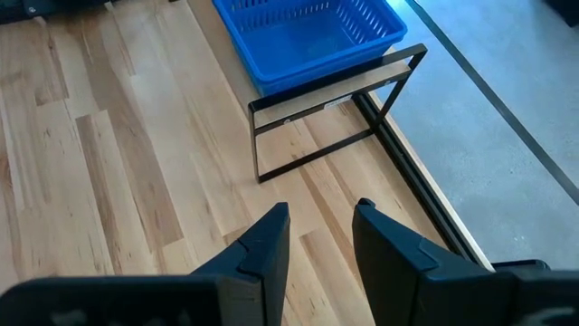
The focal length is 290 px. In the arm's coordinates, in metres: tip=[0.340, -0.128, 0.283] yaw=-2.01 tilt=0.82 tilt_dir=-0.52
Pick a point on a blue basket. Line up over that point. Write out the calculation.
Blue basket: pixel (302, 39)
Spot straight below the gripper: (284, 280)
Error right in the image ≈ 0.005 m
Error up in the image ≈ 0.240 m
Image right, in the arm's axes = (cos(yaw), sin(yaw)) = (cos(-2.01), sin(-2.01)) = (-0.425, -0.905)
Image up, in the arm's axes = (-sin(yaw), cos(yaw)) = (0.905, -0.425)
Move = error right · image right + error up · image up = 0.005 · (-0.425, -0.905) + 0.240 · (0.905, -0.425) = (0.215, -0.107) m
New position = tip + move = (0.340, -0.128) + (0.215, -0.107) = (0.555, -0.235) m
Length of the move = √(0.215² + (-0.107)²) = 0.240 m
Lined up to begin with (within 0.02 m)? 0.240 ≥ 0.02, so no
